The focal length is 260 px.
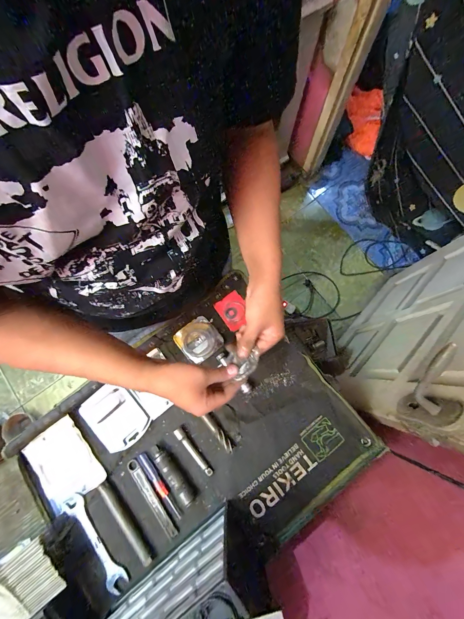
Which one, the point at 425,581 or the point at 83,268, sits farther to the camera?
the point at 425,581

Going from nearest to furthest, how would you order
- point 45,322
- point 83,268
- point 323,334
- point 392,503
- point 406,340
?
1. point 83,268
2. point 45,322
3. point 392,503
4. point 406,340
5. point 323,334

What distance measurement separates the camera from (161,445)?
56.9 centimetres

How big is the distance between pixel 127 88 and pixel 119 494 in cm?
67.7

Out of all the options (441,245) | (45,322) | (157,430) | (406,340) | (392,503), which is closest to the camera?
(45,322)

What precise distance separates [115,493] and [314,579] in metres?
0.40

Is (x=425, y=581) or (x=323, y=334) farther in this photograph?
(x=323, y=334)

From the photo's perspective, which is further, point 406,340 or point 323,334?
point 323,334

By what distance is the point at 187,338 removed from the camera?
622mm

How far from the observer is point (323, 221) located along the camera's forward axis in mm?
1517

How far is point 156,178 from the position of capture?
23.7 cm

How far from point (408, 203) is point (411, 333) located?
2.755 ft

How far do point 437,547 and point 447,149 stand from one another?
1.32 meters

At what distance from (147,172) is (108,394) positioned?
50.4cm

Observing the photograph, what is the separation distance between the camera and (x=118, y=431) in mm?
573

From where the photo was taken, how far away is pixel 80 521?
53.9 centimetres

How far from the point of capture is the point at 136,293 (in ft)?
1.18

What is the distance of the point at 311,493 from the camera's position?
639 mm

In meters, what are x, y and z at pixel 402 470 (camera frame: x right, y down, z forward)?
(0.306, 0.287, 0.469)

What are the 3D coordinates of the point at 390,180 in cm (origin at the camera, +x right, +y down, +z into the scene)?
(80.5, -65.7, 133.0)

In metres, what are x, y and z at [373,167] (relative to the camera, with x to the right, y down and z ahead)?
(0.787, -0.793, 1.459)

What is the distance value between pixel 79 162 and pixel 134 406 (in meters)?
0.51

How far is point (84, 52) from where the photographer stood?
162 millimetres
